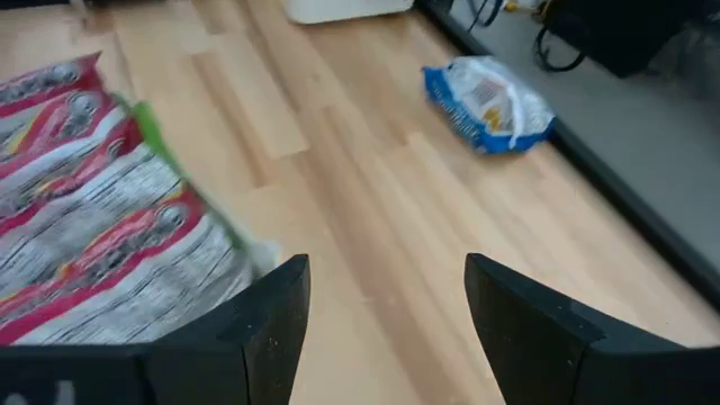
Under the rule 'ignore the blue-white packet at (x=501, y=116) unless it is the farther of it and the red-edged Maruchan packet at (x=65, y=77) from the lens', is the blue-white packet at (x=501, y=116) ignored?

No

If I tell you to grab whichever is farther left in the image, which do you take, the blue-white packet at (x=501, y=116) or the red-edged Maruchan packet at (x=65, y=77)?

The red-edged Maruchan packet

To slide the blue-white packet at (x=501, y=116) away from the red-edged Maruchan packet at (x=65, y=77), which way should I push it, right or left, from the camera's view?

Right

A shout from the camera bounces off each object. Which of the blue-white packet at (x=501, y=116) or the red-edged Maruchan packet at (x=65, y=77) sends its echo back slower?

The blue-white packet

